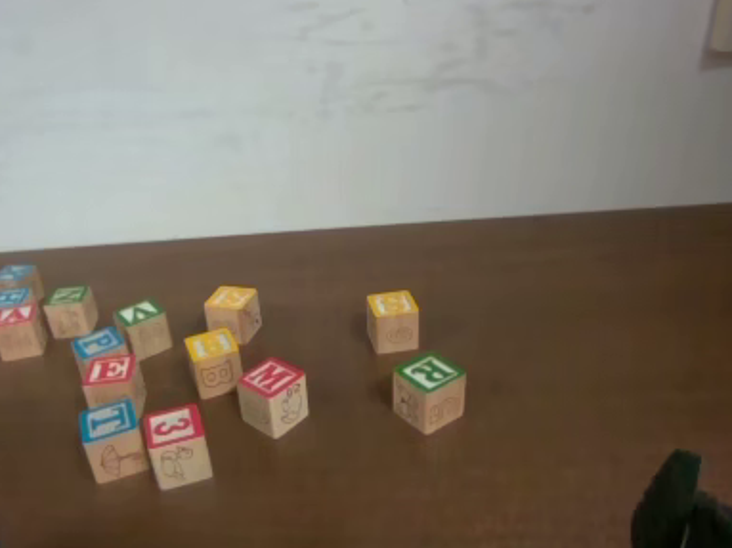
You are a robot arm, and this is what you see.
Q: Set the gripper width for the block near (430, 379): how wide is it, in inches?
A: 1.6 inches
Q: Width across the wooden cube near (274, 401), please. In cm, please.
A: 4.1 centimetres
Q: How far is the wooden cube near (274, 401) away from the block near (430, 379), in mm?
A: 89 millimetres
